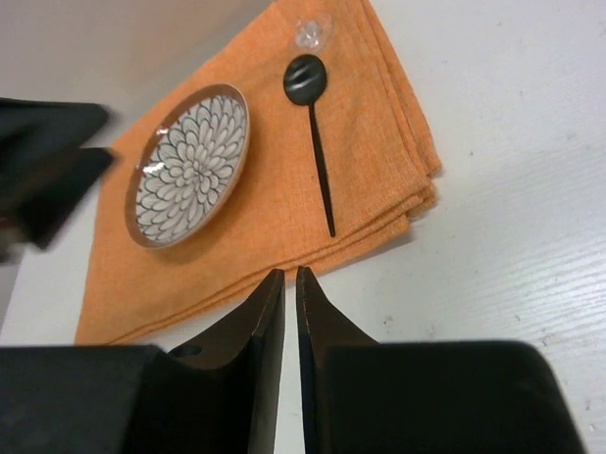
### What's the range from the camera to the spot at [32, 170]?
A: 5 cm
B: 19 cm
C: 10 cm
B: 19 cm

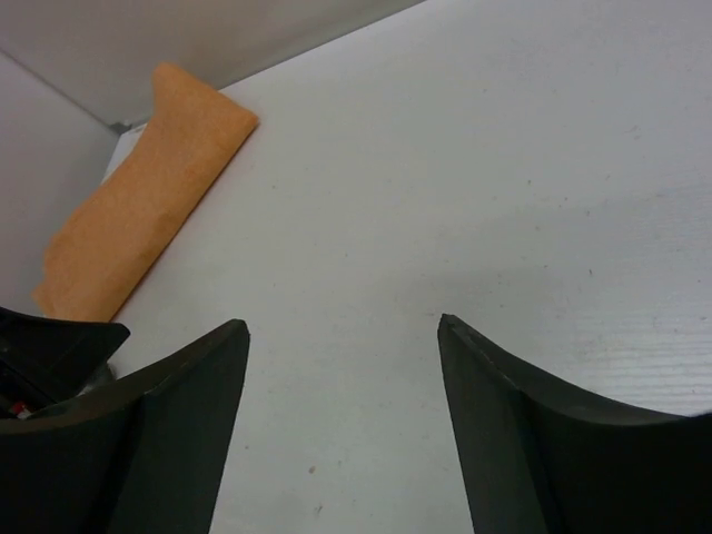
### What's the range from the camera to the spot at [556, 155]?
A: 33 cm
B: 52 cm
A: 33 cm

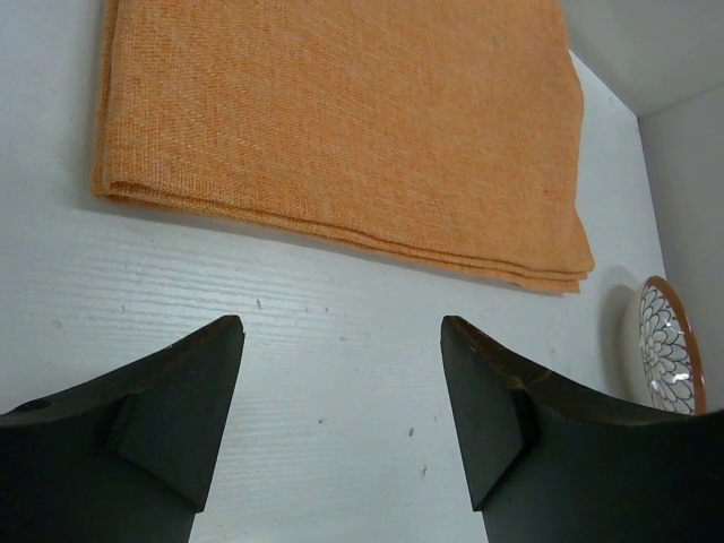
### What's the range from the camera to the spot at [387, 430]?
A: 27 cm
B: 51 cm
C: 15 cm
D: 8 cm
A: 27 cm

